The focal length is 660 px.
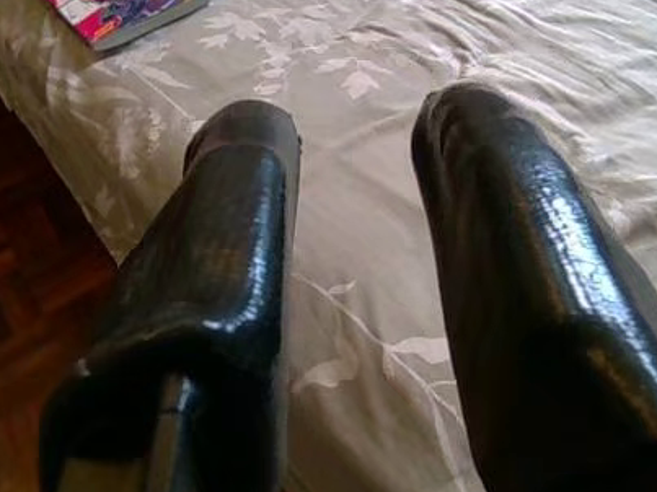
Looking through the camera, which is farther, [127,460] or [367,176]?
[367,176]

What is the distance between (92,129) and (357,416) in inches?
16.60

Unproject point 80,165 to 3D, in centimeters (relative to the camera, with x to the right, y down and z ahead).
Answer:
(-27.4, -9.0, 73.0)

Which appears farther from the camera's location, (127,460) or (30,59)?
(30,59)

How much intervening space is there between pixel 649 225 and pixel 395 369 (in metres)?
0.220

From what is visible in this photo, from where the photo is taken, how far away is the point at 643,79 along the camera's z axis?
59.0cm

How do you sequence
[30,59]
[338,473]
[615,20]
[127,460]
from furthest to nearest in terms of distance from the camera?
[30,59]
[615,20]
[338,473]
[127,460]

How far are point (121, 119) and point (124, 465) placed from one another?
626 mm

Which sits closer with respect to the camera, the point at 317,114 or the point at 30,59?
the point at 317,114

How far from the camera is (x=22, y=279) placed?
1.076 m

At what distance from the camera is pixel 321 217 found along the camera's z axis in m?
0.522

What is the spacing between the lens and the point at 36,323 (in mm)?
1020

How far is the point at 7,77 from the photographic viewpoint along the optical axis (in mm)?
872

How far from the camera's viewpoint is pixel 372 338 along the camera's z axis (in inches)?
17.87

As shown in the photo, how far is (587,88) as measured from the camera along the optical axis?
588 mm

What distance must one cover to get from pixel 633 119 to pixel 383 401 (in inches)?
13.17

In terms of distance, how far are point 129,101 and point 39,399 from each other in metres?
0.503

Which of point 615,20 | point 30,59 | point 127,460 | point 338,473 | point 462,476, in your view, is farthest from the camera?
point 30,59

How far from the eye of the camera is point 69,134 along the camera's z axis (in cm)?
71.7

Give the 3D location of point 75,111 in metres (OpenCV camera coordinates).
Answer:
(-0.268, -0.143, 0.697)

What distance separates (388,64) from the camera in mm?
640

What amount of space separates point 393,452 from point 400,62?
38.4 centimetres

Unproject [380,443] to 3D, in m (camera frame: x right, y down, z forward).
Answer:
(0.033, 0.126, 0.424)
